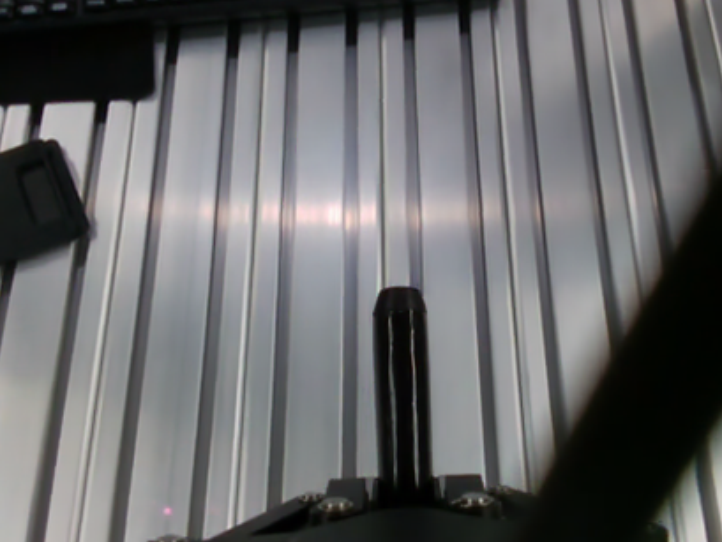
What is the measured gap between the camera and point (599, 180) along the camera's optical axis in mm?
517

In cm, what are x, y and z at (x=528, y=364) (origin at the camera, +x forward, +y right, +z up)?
(46.5, 9.9, -5.5)

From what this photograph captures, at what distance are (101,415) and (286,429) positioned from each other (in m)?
0.102

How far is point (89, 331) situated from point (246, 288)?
3.59 inches

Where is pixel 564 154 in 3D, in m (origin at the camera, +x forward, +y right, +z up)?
(0.524, 0.135, 0.078)

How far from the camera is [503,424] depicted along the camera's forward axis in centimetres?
45.0

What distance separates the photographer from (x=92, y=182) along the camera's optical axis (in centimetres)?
51.2

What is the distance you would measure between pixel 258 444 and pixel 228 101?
9.03 inches

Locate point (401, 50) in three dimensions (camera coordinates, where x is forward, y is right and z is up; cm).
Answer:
(55.5, 2.8, 15.3)

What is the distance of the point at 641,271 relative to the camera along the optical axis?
19.32 inches

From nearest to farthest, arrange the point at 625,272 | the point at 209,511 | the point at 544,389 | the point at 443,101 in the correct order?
the point at 209,511, the point at 544,389, the point at 625,272, the point at 443,101

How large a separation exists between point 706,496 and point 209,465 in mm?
277

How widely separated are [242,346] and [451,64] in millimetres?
244

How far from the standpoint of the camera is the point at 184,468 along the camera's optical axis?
43.8cm

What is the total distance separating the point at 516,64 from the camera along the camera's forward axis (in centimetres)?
55.3

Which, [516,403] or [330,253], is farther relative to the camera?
[330,253]

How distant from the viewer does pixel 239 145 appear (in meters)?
0.522

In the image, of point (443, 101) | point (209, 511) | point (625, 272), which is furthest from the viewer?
point (443, 101)

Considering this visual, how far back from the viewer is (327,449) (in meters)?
0.443

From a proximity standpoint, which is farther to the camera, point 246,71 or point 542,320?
point 246,71

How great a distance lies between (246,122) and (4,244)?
0.163m

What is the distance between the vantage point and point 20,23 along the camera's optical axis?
53.2cm

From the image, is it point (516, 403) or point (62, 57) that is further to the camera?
point (62, 57)
